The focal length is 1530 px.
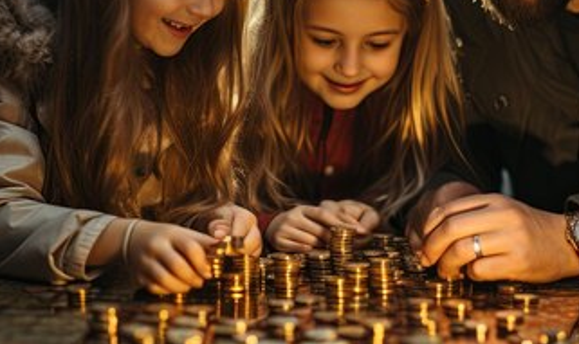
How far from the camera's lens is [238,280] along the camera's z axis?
2557 mm

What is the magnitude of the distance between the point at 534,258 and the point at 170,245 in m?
0.62

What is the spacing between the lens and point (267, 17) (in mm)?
3996

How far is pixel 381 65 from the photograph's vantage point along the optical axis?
12.6 feet

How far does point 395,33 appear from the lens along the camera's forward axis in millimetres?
3874

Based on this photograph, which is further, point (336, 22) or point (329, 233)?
point (336, 22)

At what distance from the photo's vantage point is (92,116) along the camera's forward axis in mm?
3257

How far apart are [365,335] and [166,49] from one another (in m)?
1.43

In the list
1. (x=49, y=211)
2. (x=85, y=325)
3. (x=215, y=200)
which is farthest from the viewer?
(x=215, y=200)

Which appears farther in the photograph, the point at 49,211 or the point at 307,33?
the point at 307,33

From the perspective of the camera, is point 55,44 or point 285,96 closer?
point 55,44

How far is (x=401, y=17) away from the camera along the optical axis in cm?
389

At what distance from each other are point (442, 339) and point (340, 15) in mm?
1799

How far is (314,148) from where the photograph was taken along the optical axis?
4.00 metres

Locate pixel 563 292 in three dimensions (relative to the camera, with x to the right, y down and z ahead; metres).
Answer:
(0.46, 0.20, 2.56)

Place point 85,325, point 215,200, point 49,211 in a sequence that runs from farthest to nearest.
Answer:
point 215,200 > point 49,211 > point 85,325

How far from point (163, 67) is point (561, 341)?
175 centimetres

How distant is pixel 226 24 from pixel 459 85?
632mm

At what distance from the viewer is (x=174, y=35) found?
3460 millimetres

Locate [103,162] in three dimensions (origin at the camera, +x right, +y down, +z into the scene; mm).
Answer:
(-390, -19, 3244)

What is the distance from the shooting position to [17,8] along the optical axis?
324 cm

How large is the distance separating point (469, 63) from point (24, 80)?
123 centimetres

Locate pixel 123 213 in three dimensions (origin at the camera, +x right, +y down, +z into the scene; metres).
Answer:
(-0.35, 0.09, 3.30)
